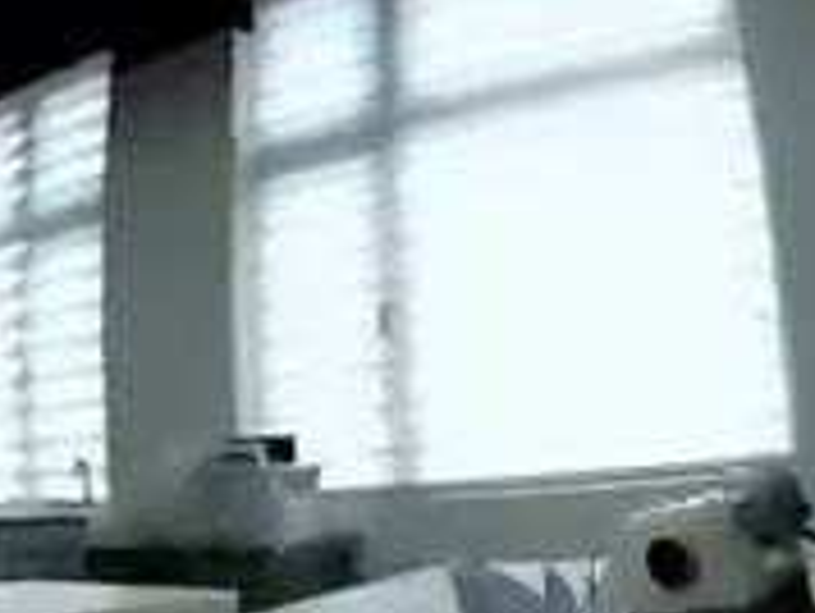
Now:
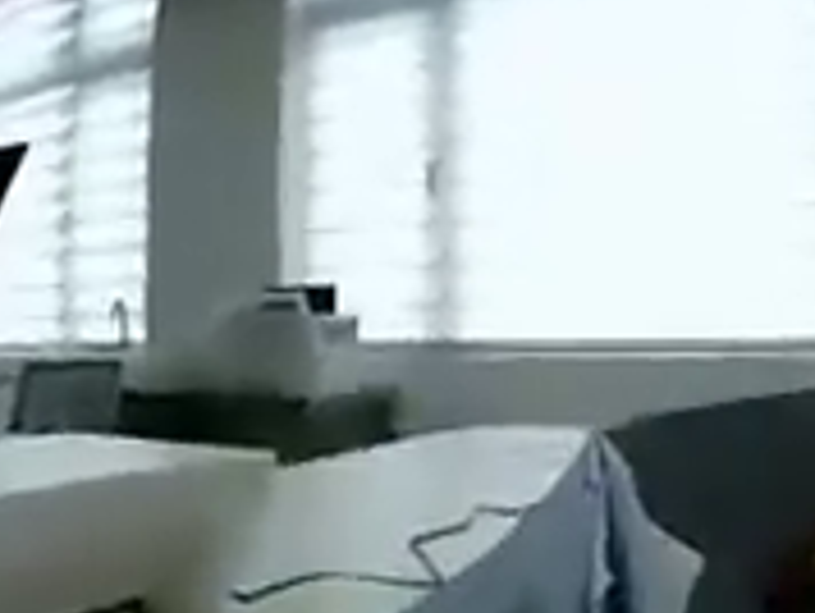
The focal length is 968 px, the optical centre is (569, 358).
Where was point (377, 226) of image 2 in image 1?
[332, 372]
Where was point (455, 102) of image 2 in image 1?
[402, 245]
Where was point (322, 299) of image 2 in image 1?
[282, 449]
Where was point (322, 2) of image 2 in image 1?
[267, 150]
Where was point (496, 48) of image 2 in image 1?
[439, 189]
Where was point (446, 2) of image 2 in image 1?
[388, 145]
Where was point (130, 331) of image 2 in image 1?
[93, 488]
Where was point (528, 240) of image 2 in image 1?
[480, 378]
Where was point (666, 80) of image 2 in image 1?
[605, 210]
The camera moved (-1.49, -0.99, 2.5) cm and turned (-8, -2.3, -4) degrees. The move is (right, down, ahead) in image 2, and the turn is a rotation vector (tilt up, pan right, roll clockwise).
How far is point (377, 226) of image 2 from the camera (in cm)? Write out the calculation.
In image 1: (332, 372)
Lens distortion: small
Without the rotation = (332, 372) rotated by (8, 2.3, 4) degrees = (375, 221)
Shift in y = 221 - 226 = -5 px, too small to triangulate
Estimated depth ≈ 294.2 cm
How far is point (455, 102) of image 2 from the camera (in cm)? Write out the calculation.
In image 1: (402, 245)
Lens distortion: small
Without the rotation = (402, 245) rotated by (8, 2.3, 4) degrees = (451, 96)
Shift in y = 96 - 102 = -6 px, too small to triangulate
Estimated depth ≈ 284.4 cm
